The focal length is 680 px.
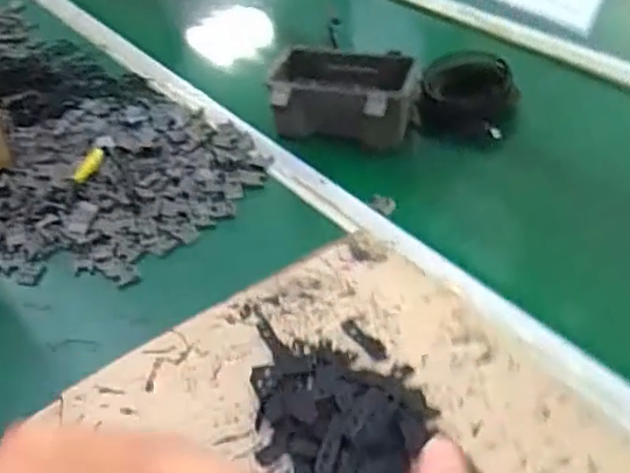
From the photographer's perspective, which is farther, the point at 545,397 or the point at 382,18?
the point at 382,18

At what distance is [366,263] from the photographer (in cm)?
66.3

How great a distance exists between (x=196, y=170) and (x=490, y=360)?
415 millimetres

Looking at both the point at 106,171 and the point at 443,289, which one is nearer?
the point at 443,289

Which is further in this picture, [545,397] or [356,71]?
[356,71]

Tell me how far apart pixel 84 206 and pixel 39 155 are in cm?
13.6

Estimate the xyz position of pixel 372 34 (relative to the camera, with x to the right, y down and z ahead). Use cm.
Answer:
(10.8, -38.4, 129.1)

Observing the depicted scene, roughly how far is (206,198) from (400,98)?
0.248m

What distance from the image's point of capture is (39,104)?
95.8 centimetres

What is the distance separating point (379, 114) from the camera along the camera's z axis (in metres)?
0.798

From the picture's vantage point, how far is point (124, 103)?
956 millimetres

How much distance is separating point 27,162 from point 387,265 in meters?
0.479

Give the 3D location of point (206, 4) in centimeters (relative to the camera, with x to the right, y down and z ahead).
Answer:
(-26.1, -56.1, 162.2)

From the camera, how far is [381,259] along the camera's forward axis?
2.187ft

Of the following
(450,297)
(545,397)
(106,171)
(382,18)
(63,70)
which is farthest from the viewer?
(382,18)

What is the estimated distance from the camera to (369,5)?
4.012 feet

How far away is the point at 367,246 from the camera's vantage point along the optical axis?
2.229 feet

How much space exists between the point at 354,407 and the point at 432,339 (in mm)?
108

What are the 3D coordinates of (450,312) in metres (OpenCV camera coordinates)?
(0.119, 0.067, 0.602)

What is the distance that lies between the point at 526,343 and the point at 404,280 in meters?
0.123

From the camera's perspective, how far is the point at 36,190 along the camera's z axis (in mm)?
795

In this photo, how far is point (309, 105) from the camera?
0.812 metres

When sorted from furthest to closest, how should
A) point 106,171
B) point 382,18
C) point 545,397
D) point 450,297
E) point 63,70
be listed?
1. point 382,18
2. point 63,70
3. point 106,171
4. point 450,297
5. point 545,397
